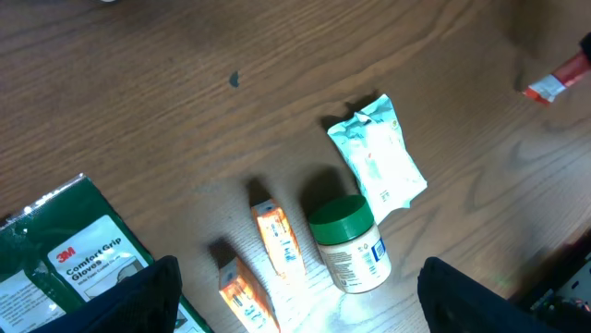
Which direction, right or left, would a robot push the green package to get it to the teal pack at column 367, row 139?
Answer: right
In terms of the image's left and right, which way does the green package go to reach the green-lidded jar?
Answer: right
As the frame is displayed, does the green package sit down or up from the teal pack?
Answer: down
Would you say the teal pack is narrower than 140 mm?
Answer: yep
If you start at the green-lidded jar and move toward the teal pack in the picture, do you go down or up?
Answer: up
